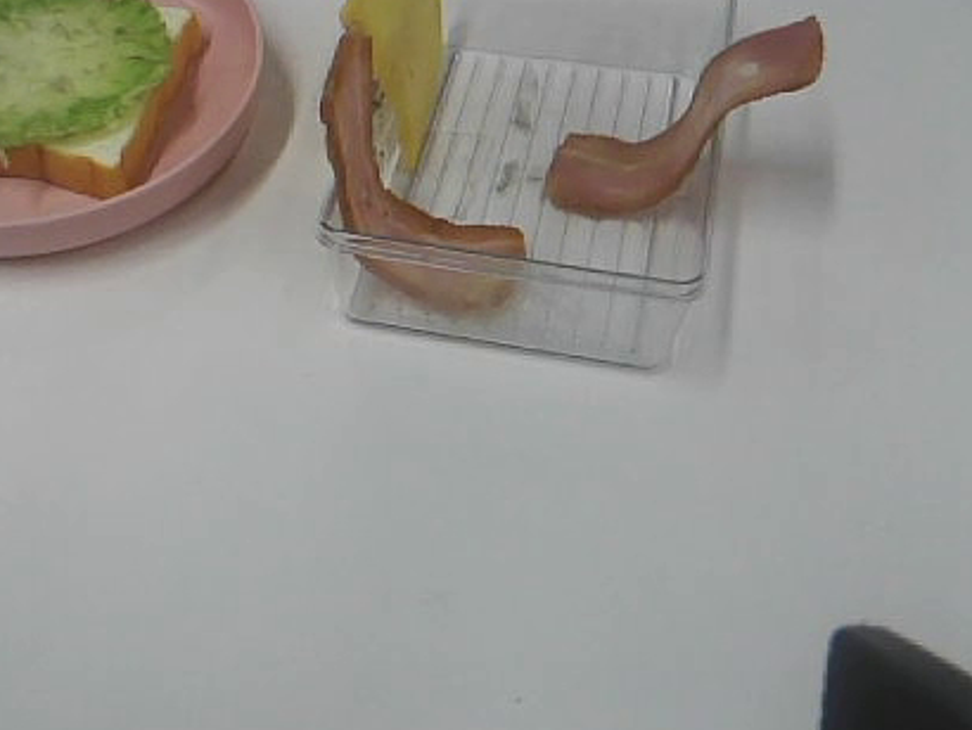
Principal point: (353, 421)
Along the camera axes (x forward, y left, z up), how far is the bread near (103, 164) from the camera in each direction? Give signed values in inches.
=> (18.1, 3.8, 3.9)
Suppose the fingertips of the gripper sit at the origin. Along the camera axes, x forward, y left, z up, where is the slice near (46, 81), in inches?
=> (14.0, 4.9, 6.5)
How many inches is the cheese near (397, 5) from the camera along each axis? The axes are x forward, y left, z up; give signed x, y, z.
=> (17.8, -0.7, 6.2)
